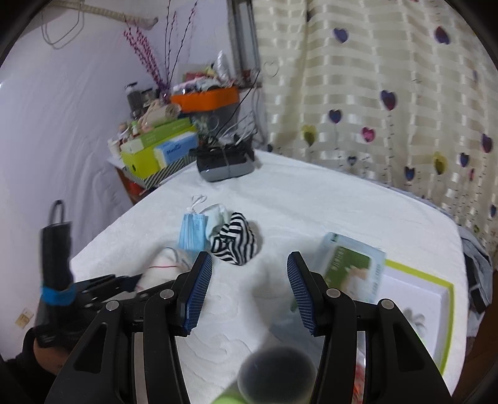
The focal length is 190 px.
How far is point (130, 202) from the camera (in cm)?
114.0
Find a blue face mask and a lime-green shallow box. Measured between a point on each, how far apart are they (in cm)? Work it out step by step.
Blue face mask: at (192, 240), depth ≈ 27.4 cm
Lime-green shallow box: at (142, 163), depth ≈ 53.7 cm
Difference in the image plane ≈ 32.0 cm
Depth difference = 53.7 - 27.4 = 26.3 cm
Straight-line distance = √(difference in the image plane² + depth difference²) = √(32.0² + 26.3²) = 41.4 cm
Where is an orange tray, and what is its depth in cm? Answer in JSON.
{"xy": [211, 100], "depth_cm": 64.7}
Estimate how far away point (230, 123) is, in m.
0.806
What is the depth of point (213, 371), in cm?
16.2
